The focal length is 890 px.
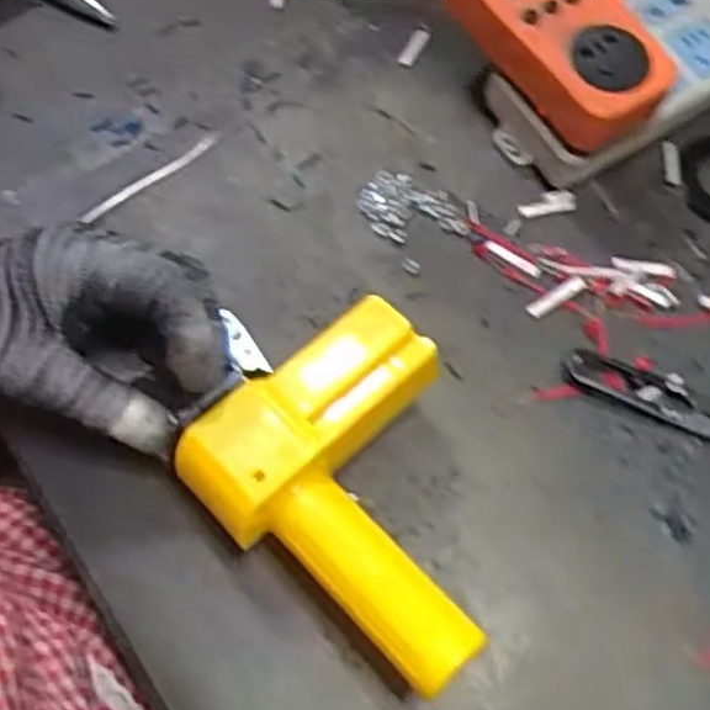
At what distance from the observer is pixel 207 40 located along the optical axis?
531mm

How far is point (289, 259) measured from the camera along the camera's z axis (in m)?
0.47

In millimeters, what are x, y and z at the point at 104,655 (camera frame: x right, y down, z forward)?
(-120, 144, 438)

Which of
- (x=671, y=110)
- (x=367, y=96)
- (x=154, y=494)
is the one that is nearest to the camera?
(x=154, y=494)

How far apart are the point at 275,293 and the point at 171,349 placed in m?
0.10

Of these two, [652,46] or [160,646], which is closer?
[160,646]

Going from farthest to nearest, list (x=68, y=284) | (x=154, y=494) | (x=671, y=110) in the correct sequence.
(x=671, y=110), (x=154, y=494), (x=68, y=284)

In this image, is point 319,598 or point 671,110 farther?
point 671,110

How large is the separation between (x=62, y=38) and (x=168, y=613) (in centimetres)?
34.6

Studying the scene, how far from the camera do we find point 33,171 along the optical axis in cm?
49.3

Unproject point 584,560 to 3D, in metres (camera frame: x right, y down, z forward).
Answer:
(0.106, 0.094, 0.402)

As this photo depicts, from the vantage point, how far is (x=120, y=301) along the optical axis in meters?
0.36

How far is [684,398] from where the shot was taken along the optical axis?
0.43 m

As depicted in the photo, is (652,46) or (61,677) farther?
(652,46)

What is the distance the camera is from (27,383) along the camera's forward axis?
0.37 m

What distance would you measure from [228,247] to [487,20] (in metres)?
0.18

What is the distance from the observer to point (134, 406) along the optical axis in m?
0.38

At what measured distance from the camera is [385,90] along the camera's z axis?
1.697 ft

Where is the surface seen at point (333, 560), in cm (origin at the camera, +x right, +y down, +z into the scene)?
(-0.8, 8.1, 35.3)

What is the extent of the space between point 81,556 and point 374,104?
0.29 meters

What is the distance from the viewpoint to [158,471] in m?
0.42

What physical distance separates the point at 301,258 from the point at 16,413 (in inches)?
6.14

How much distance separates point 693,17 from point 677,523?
0.29m
